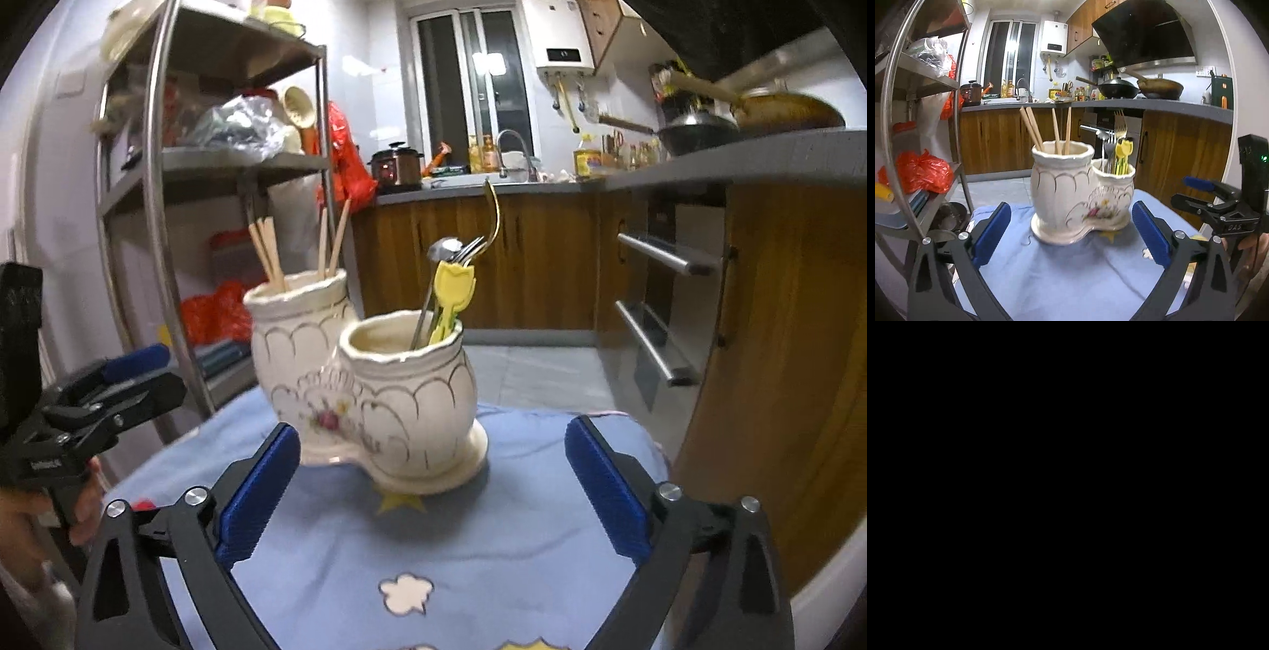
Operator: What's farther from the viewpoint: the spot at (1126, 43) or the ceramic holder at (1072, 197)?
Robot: the spot at (1126, 43)
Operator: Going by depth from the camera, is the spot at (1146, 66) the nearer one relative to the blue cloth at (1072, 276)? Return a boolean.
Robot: false
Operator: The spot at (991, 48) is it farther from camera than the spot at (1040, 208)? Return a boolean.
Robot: true
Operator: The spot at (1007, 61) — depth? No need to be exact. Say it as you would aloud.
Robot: one hundred sixty-six centimetres
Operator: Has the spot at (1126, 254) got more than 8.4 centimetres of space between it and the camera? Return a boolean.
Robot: true
